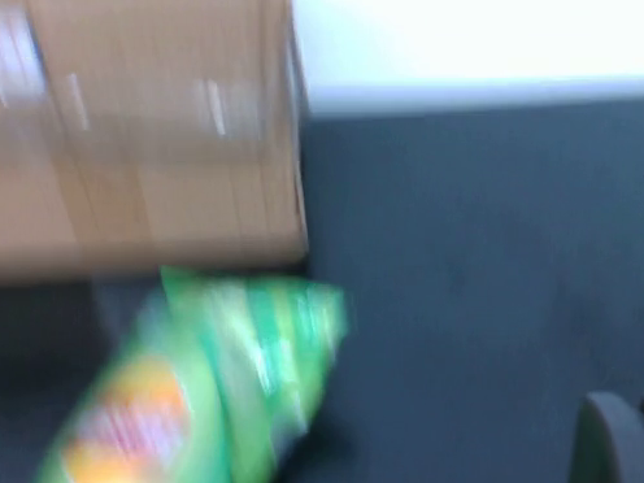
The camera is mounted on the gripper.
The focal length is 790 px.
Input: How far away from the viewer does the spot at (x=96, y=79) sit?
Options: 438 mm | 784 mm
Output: 438 mm
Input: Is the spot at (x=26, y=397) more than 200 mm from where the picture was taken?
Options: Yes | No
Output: Yes
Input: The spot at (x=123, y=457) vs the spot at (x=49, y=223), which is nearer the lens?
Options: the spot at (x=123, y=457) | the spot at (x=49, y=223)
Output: the spot at (x=123, y=457)
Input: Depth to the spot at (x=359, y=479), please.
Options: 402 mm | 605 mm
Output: 402 mm
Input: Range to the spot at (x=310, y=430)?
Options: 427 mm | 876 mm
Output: 427 mm
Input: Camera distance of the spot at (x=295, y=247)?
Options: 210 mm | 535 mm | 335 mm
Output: 535 mm
